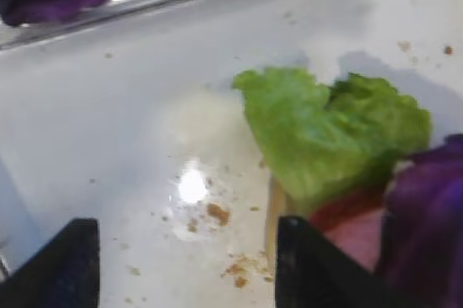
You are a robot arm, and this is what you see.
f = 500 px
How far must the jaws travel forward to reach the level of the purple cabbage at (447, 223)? Still 3.6cm.
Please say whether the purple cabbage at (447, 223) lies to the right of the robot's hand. yes
